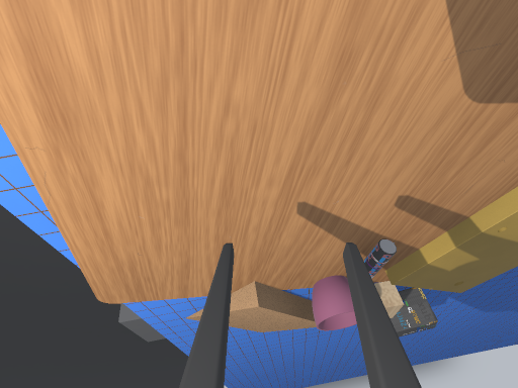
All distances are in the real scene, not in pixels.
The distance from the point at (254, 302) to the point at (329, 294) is 2.6 inches.
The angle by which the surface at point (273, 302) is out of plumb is 0 deg.
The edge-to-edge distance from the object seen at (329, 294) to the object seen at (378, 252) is 0.3 inches.
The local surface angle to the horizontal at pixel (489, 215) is 90 deg.
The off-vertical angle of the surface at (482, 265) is 90 deg.
